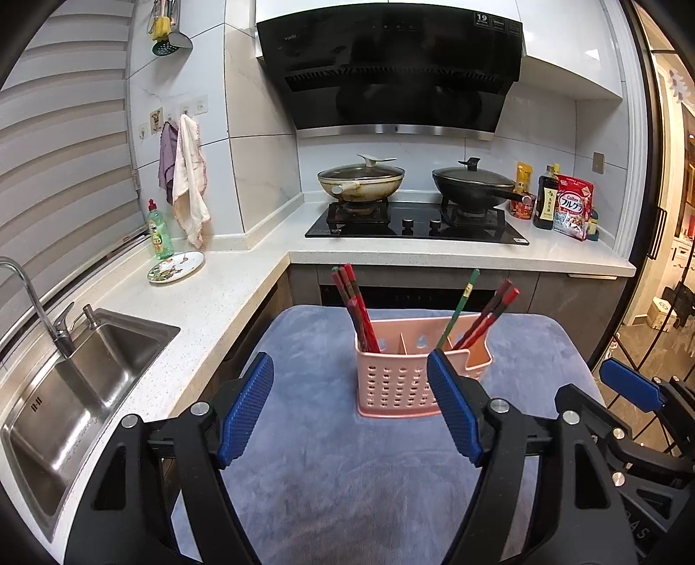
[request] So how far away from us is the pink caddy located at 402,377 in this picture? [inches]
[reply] 12.5 inches
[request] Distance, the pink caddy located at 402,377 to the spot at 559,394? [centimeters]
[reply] 22.9 centimeters
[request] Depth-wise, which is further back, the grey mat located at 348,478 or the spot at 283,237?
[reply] the spot at 283,237
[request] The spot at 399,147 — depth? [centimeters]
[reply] 109.9 centimeters
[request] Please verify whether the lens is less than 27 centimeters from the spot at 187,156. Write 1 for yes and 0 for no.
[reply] 0
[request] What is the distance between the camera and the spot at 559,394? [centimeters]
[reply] 10.0 centimeters
